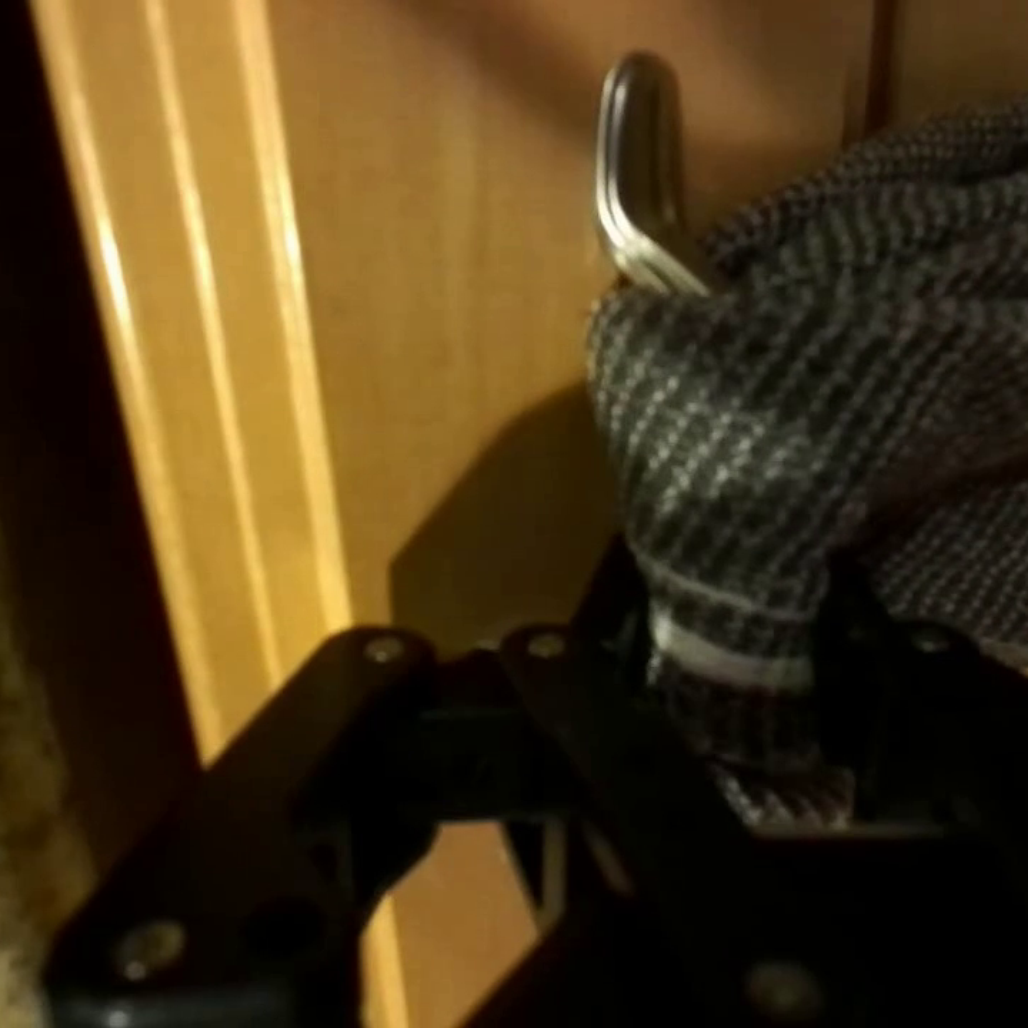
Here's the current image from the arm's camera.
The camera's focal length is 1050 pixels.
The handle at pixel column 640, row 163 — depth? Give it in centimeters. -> 14.6 cm.
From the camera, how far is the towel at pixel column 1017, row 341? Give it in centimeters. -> 13.8 cm.
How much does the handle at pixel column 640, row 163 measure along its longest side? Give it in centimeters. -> 3.2 cm.
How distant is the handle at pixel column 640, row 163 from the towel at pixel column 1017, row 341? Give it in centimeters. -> 5.6 cm.
